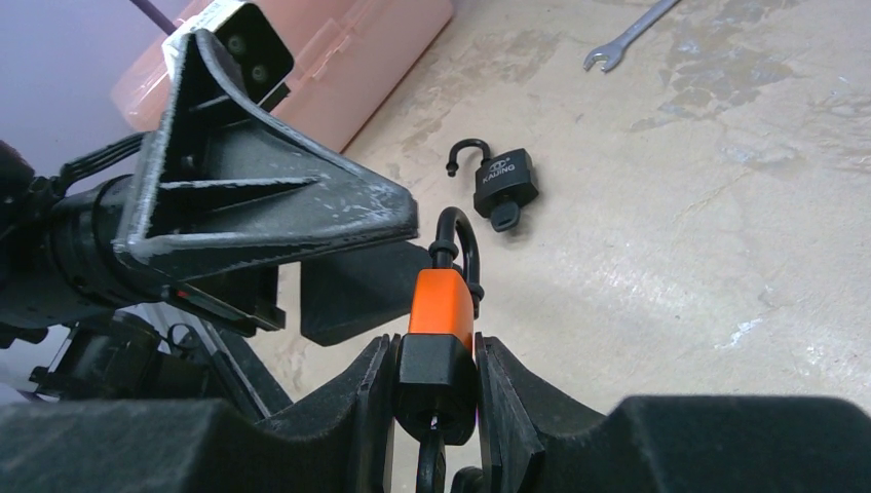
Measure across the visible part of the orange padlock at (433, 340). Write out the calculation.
True size ≈ 2.1 cm
Opposite edges: (401, 339), (471, 343)
Size in pixels = √((471 − 401)² + (343 − 339)²) = 70 px
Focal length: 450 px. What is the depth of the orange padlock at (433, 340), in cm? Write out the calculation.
Distance = focal length × true size ÷ size in pixels = 450 × 2.1 ÷ 70 = 13.5 cm
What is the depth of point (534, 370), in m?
0.315
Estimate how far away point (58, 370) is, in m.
0.366
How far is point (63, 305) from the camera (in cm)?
19.4
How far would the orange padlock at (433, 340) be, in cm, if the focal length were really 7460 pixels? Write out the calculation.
Distance = focal length × true size ÷ size in pixels = 7460 × 2.1 ÷ 70 = 223.8 cm
